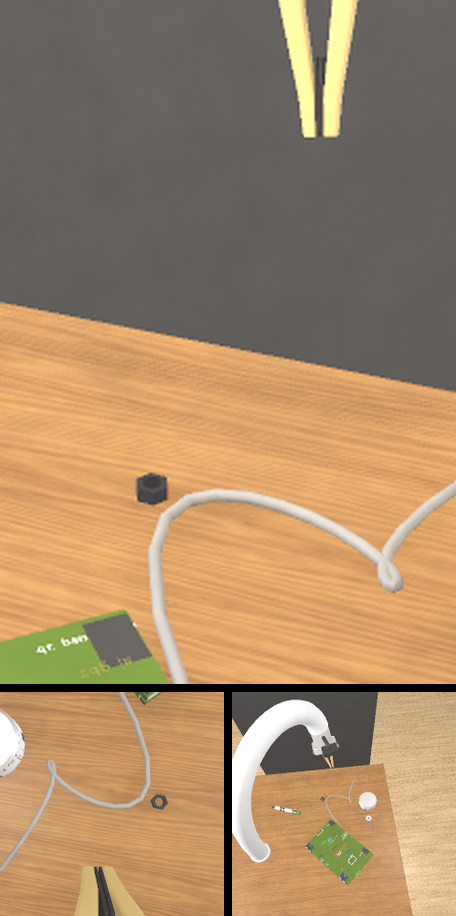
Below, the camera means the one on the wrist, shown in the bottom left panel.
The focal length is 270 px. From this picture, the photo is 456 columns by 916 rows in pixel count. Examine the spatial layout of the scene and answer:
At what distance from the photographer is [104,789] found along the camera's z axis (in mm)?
337

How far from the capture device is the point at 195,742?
0.345m

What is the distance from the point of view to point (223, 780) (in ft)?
1.132

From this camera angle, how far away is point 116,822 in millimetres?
337

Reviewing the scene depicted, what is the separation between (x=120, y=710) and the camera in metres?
0.341

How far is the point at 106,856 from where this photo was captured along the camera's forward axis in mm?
335
